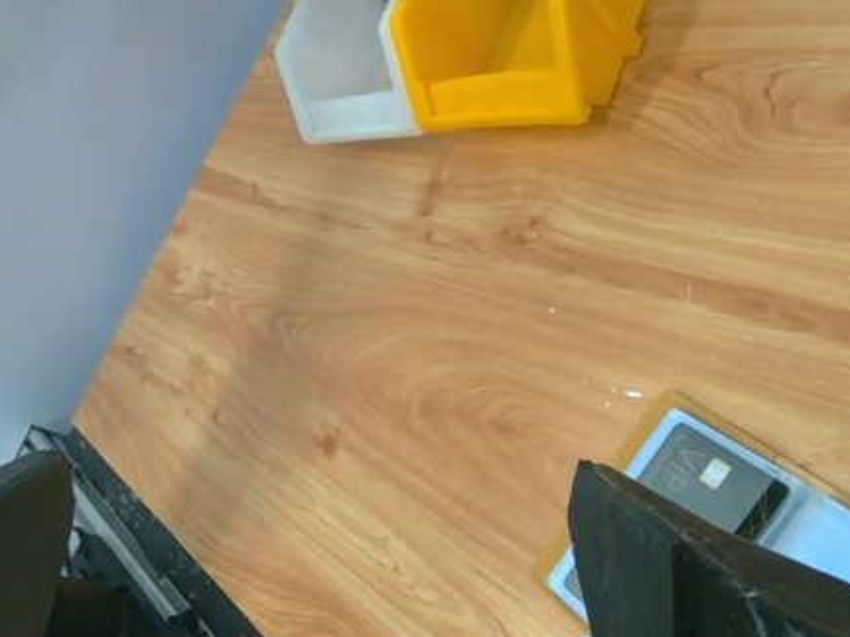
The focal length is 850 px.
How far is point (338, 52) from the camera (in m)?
0.594
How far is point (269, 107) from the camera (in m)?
0.733
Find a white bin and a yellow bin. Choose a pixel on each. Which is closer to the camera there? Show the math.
White bin: at (338, 60), depth ≈ 59.4 cm
Yellow bin: at (513, 50), depth ≈ 52.5 cm
Comparison: 52.5 < 59.4
Closer to the camera: yellow bin
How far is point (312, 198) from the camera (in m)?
0.633
